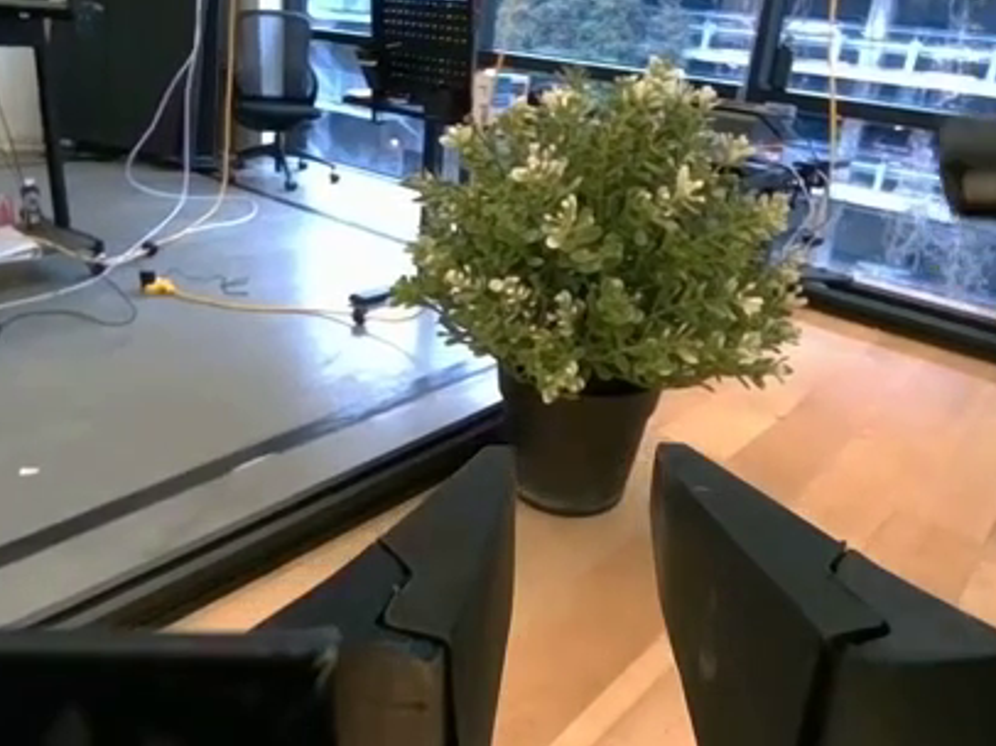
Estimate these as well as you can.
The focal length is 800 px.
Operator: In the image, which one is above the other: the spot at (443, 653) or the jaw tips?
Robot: The jaw tips.
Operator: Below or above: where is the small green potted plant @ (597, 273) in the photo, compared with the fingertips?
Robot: Above.
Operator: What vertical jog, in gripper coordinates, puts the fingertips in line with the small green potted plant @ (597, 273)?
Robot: Down 2.8 cm.
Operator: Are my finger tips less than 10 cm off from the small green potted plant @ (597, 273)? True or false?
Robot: False.
